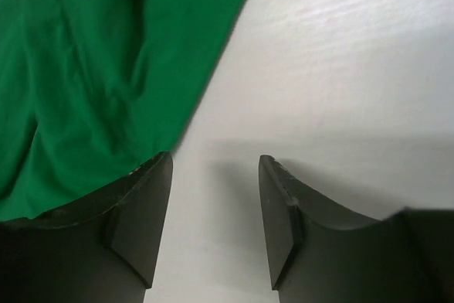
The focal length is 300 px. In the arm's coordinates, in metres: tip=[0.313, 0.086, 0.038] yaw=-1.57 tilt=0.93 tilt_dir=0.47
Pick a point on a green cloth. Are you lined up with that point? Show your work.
Green cloth: at (103, 32)
Going straight down, the gripper lands at: (239, 155)
Offset right in the image ≈ -0.078 m
Offset up in the image ≈ 0.072 m
Image right, in the arm's axes = (cos(yaw), sin(yaw)) = (cos(-1.57), sin(-1.57)) = (0.001, -1.000)
Image up, in the arm's axes = (-sin(yaw), cos(yaw)) = (1.000, 0.001)
Move = offset right × image right + offset up × image up = -0.078 × (0.001, -1.000) + 0.072 × (1.000, 0.001) = (0.072, 0.078) m
New position = tip + move = (0.313, 0.086) + (0.072, 0.078) = (0.385, 0.164) m
Length of the move = √(0.072² + 0.078²) = 0.106 m
Lined up (within 0.02 m)? 0.106 ≥ 0.02, so no
